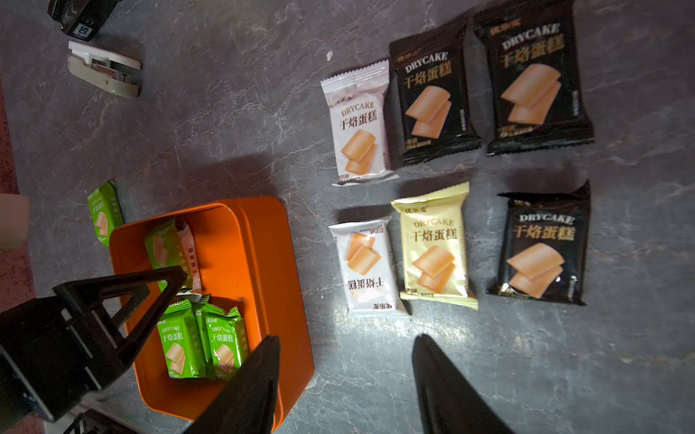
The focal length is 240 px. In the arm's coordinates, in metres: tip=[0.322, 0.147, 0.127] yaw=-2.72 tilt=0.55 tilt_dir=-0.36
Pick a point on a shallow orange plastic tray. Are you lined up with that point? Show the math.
Shallow orange plastic tray: pixel (240, 229)
Where the gripper would land: (401, 266)
Gap right in the image ≈ -0.114 m
Gap up in the image ≈ 0.030 m
Image right, in the arm's axes = (cos(yaw), sin(yaw)) = (cos(-2.72), sin(-2.72)) = (-0.912, -0.409)
Image up, in the arm's axes = (-sin(yaw), cos(yaw)) = (0.409, -0.912)
Move = gap right × image right + gap up × image up = -0.114 × (-0.912, -0.409) + 0.030 × (0.409, -0.912) = (0.116, 0.019) m
Target = tip + move = (0.322, 0.147) + (0.116, 0.019) = (0.438, 0.166) m
Length of the move = √(0.116² + 0.019²) = 0.118 m
Lined up (within 0.02 m)? 0.118 ≥ 0.02, so no
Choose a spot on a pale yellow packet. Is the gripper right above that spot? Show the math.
Pale yellow packet: pixel (433, 235)
Where the gripper would land: (401, 266)
Gap right in the image ≈ 0.025 m
Gap up in the image ≈ 0.029 m
Image right, in the arm's axes = (cos(yaw), sin(yaw)) = (cos(-2.72), sin(-2.72)) = (-0.912, -0.409)
Image up, in the arm's axes = (-sin(yaw), cos(yaw)) = (0.409, -0.912)
Move = gap right × image right + gap up × image up = 0.025 × (-0.912, -0.409) + 0.029 × (0.409, -0.912) = (-0.011, -0.037) m
Target = tip + move = (0.322, 0.147) + (-0.011, -0.037) = (0.311, 0.110) m
Length of the move = √((-0.011)² + (-0.037)²) = 0.039 m
Lined up (within 0.02 m)? 0.039 ≥ 0.02, so no
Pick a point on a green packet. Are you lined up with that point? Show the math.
Green packet: pixel (182, 345)
Where the gripper would land: (401, 266)
Gap right in the image ≈ -0.232 m
Gap up in the image ≈ -0.104 m
Image right, in the arm's axes = (cos(yaw), sin(yaw)) = (cos(-2.72), sin(-2.72)) = (-0.912, -0.409)
Image up, in the arm's axes = (-sin(yaw), cos(yaw)) = (0.409, -0.912)
Move = gap right × image right + gap up × image up = -0.232 × (-0.912, -0.409) + (-0.104) × (0.409, -0.912) = (0.169, 0.190) m
Target = tip + move = (0.322, 0.147) + (0.169, 0.190) = (0.491, 0.337) m
Length of the move = √(0.169² + 0.190²) = 0.254 m
Lined up (within 0.02 m)? 0.254 ≥ 0.02, so no
